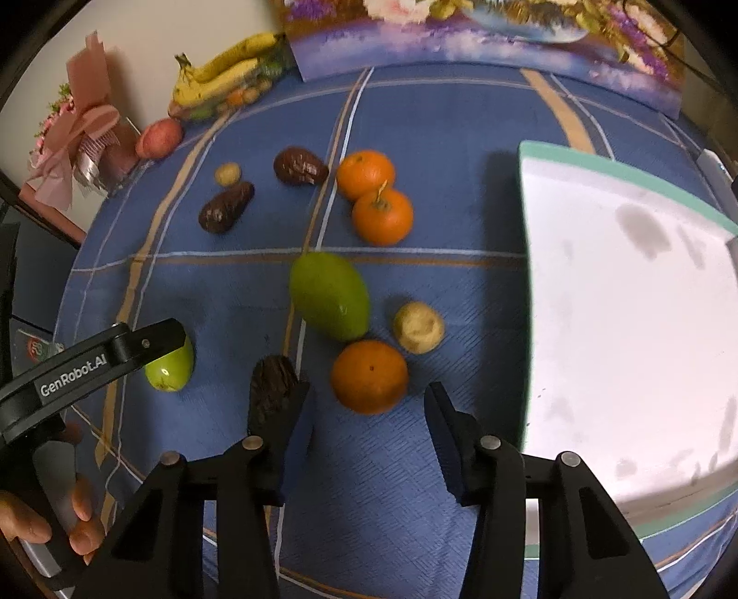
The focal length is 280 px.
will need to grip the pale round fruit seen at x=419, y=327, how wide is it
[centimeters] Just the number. 2.5
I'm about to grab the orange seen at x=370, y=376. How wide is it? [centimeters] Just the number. 3.5
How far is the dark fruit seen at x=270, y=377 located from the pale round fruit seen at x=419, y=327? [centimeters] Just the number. 7.9
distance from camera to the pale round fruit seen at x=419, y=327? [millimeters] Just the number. 127
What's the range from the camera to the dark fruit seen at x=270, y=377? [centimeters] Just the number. 13.7
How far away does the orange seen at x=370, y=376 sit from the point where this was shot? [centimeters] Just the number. 12.0
